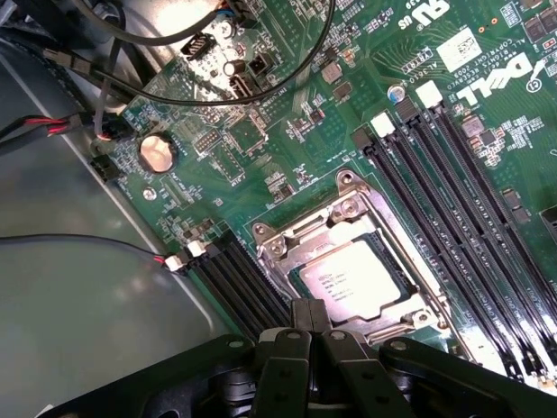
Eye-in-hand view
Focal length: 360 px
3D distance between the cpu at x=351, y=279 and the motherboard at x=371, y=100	90 millimeters
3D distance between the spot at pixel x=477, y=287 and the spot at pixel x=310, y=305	89 millimeters
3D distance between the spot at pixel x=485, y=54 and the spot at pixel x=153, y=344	206 millimeters
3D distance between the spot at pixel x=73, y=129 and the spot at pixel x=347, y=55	134 millimeters
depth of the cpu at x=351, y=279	185 millimeters
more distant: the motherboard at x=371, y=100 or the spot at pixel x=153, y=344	the spot at pixel x=153, y=344
